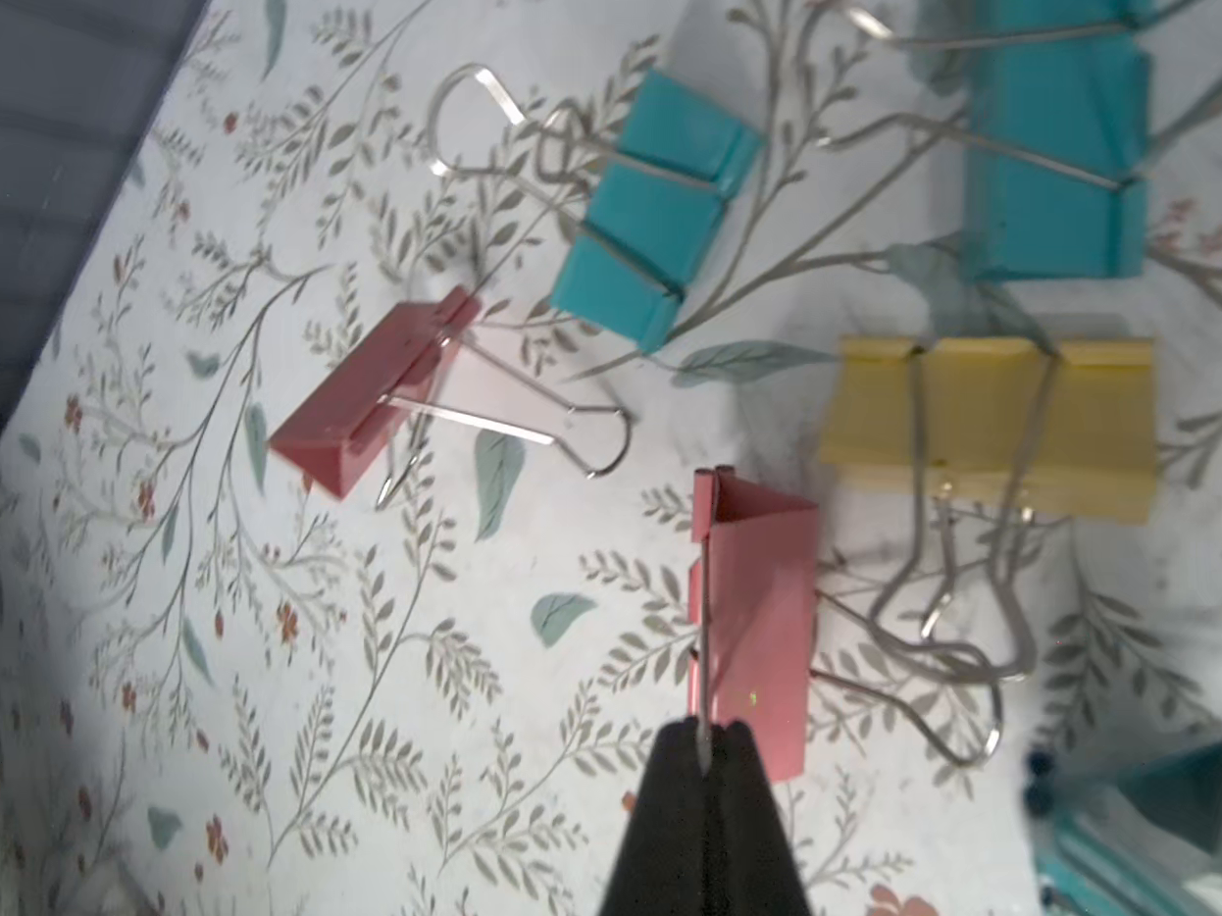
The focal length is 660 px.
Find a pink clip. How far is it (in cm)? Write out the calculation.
Position in the image: (390, 354)
Edge pixels: (304, 471), (459, 287)
Size in pixels = √((459 − 304)² + (471 − 287)²) = 241 px
Real size ≈ 5.3 cm
Distance = focal length × real size / size in pixels = 660 × 5.3 / 241 = 14.5 cm
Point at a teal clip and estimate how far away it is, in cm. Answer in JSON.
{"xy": [1148, 840], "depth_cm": 10.1}
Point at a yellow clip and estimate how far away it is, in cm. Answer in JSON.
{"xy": [1090, 473], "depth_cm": 9.8}
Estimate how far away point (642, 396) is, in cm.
15.8
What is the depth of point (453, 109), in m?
0.184
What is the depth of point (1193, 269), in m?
0.106
